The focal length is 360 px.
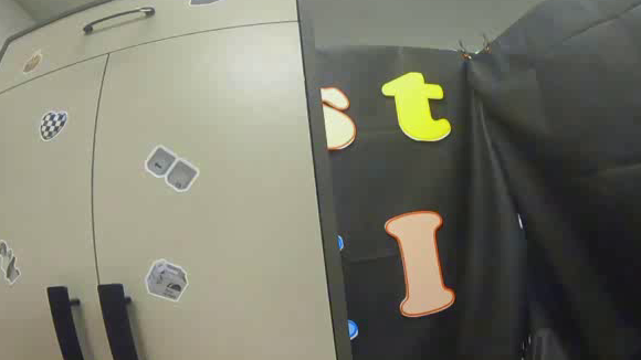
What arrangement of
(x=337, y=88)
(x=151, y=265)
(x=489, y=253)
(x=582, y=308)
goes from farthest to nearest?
(x=337, y=88) → (x=489, y=253) → (x=582, y=308) → (x=151, y=265)

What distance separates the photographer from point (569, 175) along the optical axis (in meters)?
0.699

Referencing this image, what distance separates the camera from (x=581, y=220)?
26.07 inches

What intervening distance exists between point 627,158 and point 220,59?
0.746m

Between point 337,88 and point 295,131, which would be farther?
point 337,88

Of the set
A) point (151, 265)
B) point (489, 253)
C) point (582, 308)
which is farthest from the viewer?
point (489, 253)

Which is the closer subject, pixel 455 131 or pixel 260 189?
pixel 260 189

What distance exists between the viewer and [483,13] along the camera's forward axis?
1.155 metres

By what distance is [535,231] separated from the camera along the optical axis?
32.58 inches

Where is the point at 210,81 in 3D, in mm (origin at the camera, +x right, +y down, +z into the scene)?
(-127, -135, 390)

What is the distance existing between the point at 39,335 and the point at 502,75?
4.155 ft

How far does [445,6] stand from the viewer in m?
1.196

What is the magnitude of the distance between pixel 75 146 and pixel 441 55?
3.881ft

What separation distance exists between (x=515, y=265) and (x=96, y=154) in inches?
39.34

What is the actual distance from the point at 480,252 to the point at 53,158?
1016 mm

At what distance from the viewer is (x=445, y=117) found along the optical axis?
1.070 meters

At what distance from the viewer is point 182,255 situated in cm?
33.8

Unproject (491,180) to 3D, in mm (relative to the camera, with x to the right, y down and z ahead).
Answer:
(506, -16, 980)

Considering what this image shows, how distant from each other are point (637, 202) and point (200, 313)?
30.75 inches

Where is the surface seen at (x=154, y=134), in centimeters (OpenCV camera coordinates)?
(-18.6, -6.6, 37.1)

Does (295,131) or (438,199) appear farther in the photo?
(438,199)

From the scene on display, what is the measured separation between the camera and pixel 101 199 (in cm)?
35.0

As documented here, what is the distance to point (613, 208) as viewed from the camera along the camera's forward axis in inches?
22.16
